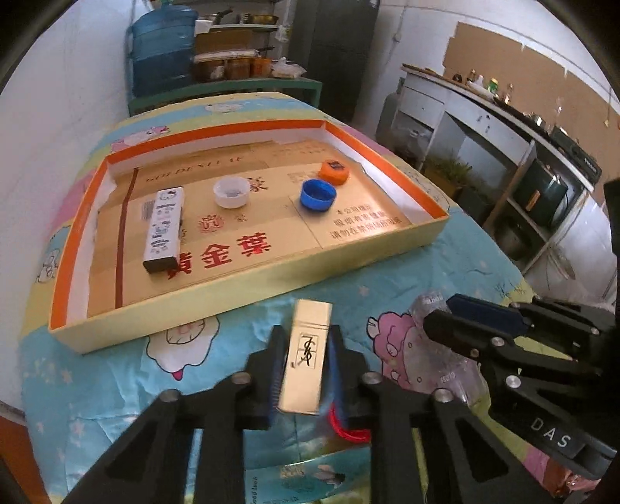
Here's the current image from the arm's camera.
From the camera's viewpoint, the farther of the spot at x=380, y=95 and the spot at x=307, y=387 is the spot at x=380, y=95.
As the crow flies, the spot at x=318, y=83 to the spot at x=380, y=95 is 135 centimetres.
The distance from the camera to the spot at x=318, y=83 comes out to 81 centimetres.
The actual distance between the spot at x=307, y=387 and the spot at x=241, y=324 is close to 5 centimetres.
